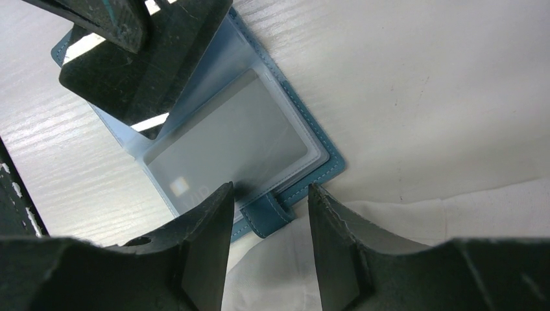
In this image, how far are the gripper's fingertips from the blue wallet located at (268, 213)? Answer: I estimate 1.5 cm.
